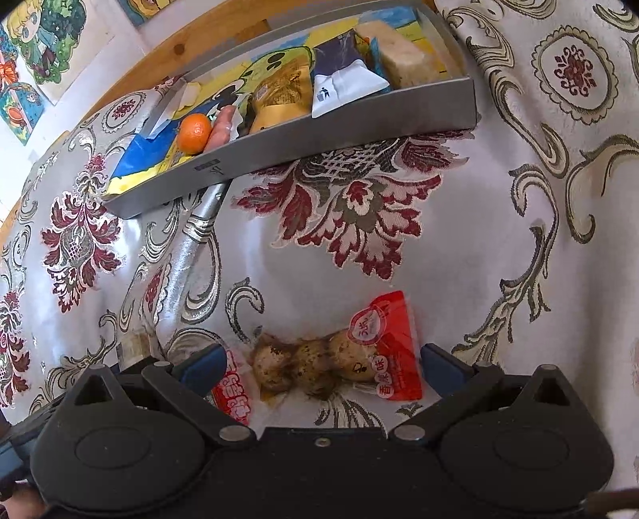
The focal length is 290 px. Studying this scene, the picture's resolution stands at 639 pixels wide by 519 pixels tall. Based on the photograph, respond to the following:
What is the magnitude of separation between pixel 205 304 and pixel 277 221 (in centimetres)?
7.2

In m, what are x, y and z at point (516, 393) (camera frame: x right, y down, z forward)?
(0.058, 0.035, 0.071)

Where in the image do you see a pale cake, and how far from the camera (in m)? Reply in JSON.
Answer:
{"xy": [403, 56], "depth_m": 0.139}

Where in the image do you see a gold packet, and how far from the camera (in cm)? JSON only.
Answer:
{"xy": [282, 94], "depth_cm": 18.6}

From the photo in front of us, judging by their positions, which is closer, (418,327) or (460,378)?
(460,378)

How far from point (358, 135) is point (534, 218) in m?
0.11

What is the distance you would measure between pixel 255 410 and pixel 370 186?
0.15 m

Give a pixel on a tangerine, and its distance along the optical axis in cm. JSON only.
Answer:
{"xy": [194, 133], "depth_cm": 21.7}

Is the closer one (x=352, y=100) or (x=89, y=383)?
(x=89, y=383)

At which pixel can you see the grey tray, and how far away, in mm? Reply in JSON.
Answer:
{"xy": [304, 142], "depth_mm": 172}

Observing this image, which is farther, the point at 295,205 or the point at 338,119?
the point at 295,205

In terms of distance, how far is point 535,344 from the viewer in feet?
0.38

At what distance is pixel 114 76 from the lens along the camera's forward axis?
36.6 centimetres

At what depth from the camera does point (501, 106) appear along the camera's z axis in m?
0.12

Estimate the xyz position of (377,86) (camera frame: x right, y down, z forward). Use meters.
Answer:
(0.029, -0.099, 0.133)

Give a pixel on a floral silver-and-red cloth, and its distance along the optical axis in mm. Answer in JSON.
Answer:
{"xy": [519, 240], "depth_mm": 125}

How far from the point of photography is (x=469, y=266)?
137 millimetres

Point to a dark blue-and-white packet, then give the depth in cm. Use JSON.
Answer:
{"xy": [344, 78], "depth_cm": 14.0}

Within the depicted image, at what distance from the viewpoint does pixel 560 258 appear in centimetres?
12.1

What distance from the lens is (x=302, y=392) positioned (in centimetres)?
16.8

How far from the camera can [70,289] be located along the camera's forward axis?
0.857 ft

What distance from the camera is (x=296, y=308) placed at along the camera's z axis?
175mm

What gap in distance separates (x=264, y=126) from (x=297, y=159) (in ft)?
0.10
